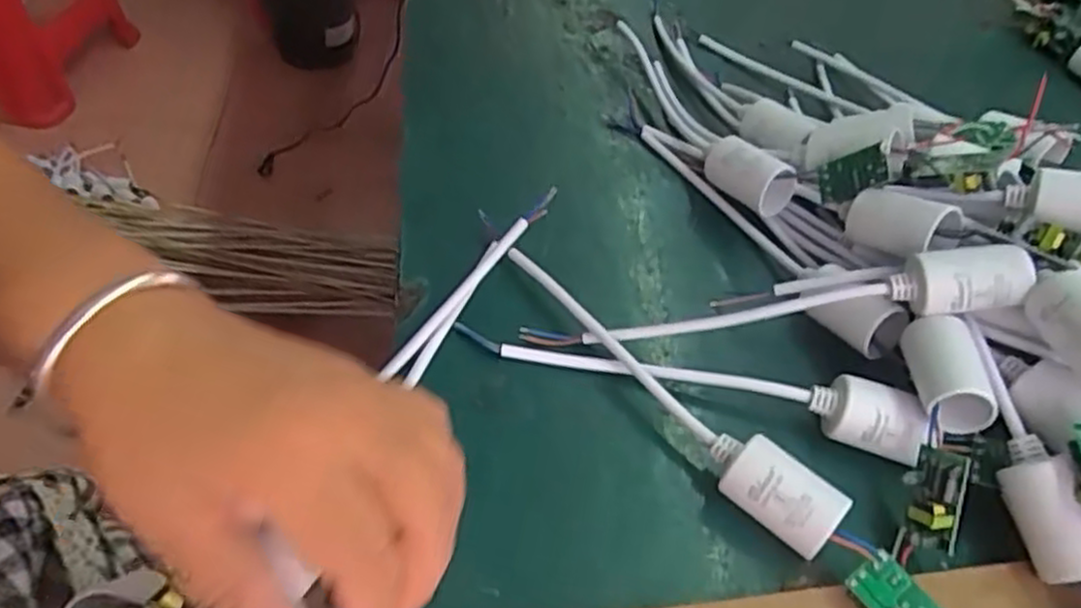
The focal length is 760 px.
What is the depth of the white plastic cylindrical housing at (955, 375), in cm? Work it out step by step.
Opposite edges: (927, 316), (973, 433)
Actual size ≈ 5.2 cm
Size in the image = √((973 − 927)² + (433 − 316)²) = 126 px
Depth = focal length × actual size / size in the image = 760 × 5.2 / 126 = 31.4 cm
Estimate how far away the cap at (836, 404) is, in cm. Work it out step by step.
Opposite edges: (455, 323), (920, 447)
Actual size ≈ 20.8 cm
Size in the image = √((920 − 455)² + (447 − 323)²) = 481 px
Depth = focal length × actual size / size in the image = 760 × 20.8 / 481 = 32.9 cm
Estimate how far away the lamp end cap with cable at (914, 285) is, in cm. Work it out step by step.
Opposite edges: (612, 330), (1037, 278)
Actual size ≈ 19.0 cm
Size in the image = √((1037 − 612)² + (330 − 278)²) = 428 px
Depth = focal length × actual size / size in the image = 760 × 19.0 / 428 = 33.7 cm
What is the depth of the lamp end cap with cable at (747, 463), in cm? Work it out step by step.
Opposite edges: (509, 258), (847, 513)
Actual size ≈ 18.0 cm
Size in the image = √((847 − 509)² + (513 − 258)²) = 423 px
Depth = focal length × actual size / size in the image = 760 × 18.0 / 423 = 32.3 cm
